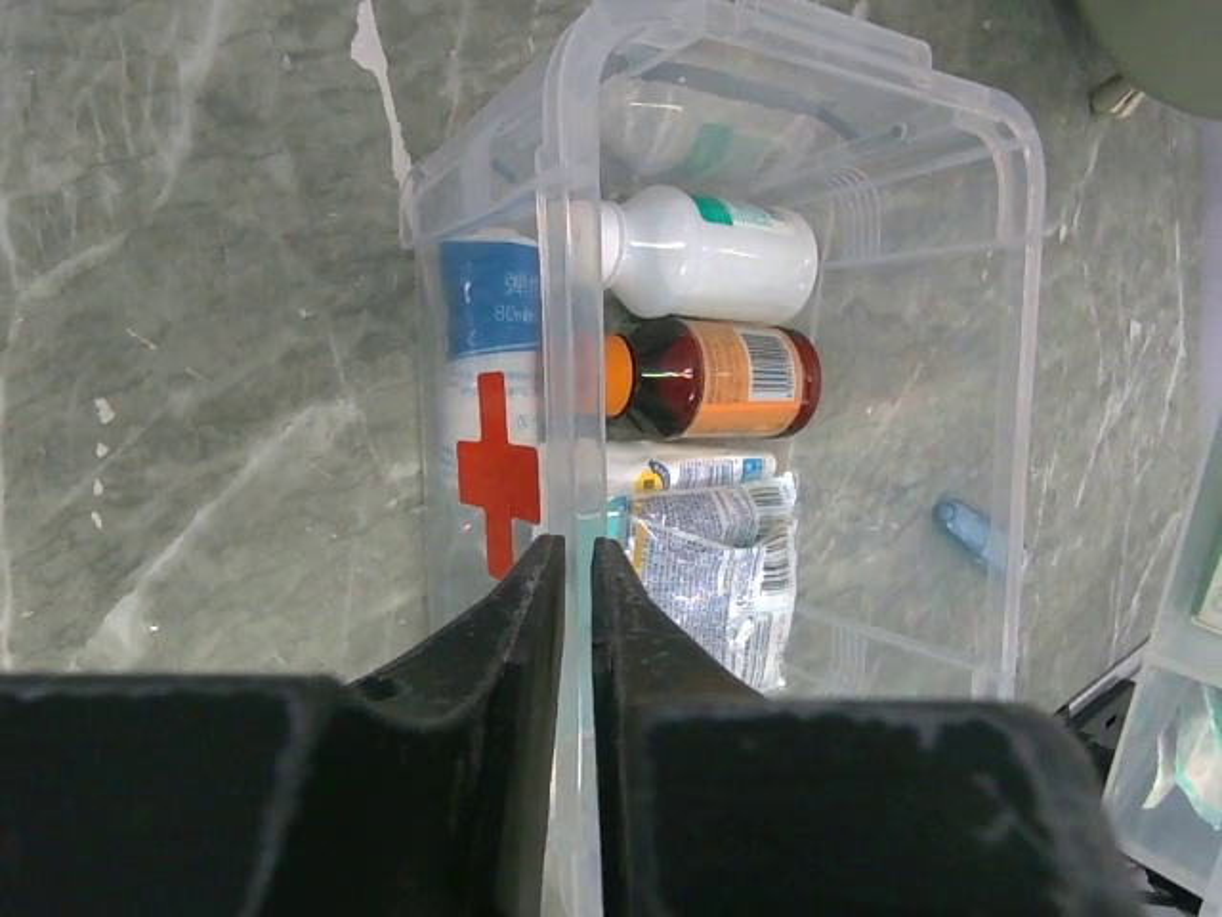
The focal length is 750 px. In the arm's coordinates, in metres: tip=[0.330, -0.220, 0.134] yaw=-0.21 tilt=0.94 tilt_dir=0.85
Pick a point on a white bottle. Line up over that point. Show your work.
White bottle: pixel (690, 256)
Spot straight below the gripper: (478, 513)
Offset right in the image ≈ 0.082 m
Offset up in the image ≈ 0.079 m
Image right, in the arm's axes = (cos(yaw), sin(yaw)) = (cos(-0.21), sin(-0.21)) = (0.978, -0.208)
Image up, in the arm's axes = (-sin(yaw), cos(yaw)) = (0.208, 0.978)
Move = offset right * image right + offset up * image up = 0.082 * (0.978, -0.208) + 0.079 * (0.208, 0.978) = (0.097, 0.060) m
Goal = tip + move = (0.330, -0.220) + (0.097, 0.060) = (0.427, -0.160) m
Length of the move = sqrt(0.097^2 + 0.060^2) = 0.114 m
Lined up before moving (within 0.02 m)? 0.114 >= 0.02, so no
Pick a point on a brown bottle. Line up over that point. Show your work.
Brown bottle: pixel (684, 381)
Spot straight below the gripper: (478, 513)
Offset right in the image ≈ 0.081 m
Offset up in the image ≈ 0.037 m
Image right, in the arm's axes = (cos(yaw), sin(yaw)) = (cos(-0.21), sin(-0.21)) = (0.978, -0.208)
Image up, in the arm's axes = (-sin(yaw), cos(yaw)) = (0.208, 0.978)
Move = offset right * image right + offset up * image up = 0.081 * (0.978, -0.208) + 0.037 * (0.208, 0.978) = (0.087, 0.019) m
Goal = tip + move = (0.330, -0.220) + (0.087, 0.019) = (0.417, -0.201) m
Length of the move = sqrt(0.087^2 + 0.019^2) = 0.089 m
Lined up before moving (within 0.02 m)? 0.089 >= 0.02, so no
